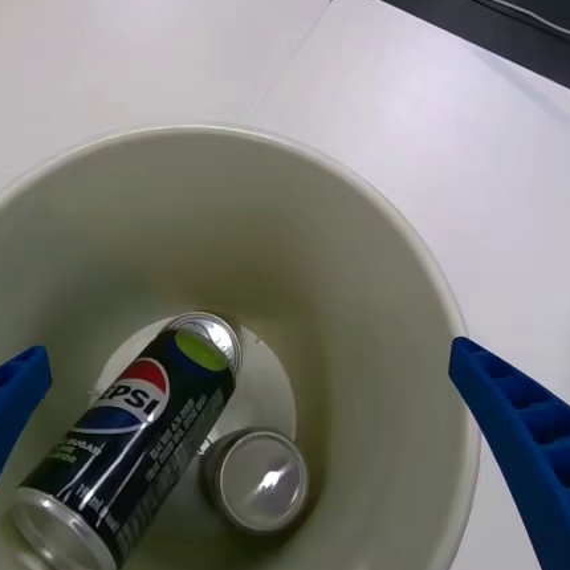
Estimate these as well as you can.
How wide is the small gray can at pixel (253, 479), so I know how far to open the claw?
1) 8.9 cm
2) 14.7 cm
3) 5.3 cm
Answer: 3
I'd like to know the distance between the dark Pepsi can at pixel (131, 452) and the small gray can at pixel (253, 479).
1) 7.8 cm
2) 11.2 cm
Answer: 1
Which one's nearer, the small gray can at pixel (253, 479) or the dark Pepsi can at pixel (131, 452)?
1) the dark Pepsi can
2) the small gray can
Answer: 1
